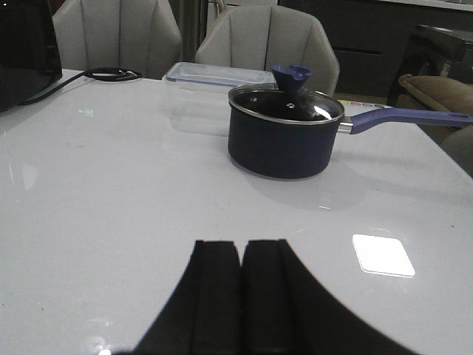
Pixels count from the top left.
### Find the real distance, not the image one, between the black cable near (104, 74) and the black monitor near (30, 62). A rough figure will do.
Best guess: 9 inches.

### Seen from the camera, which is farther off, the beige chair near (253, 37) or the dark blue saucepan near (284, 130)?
I think the beige chair.

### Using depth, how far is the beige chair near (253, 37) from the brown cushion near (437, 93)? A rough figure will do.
Approximately 30 inches.

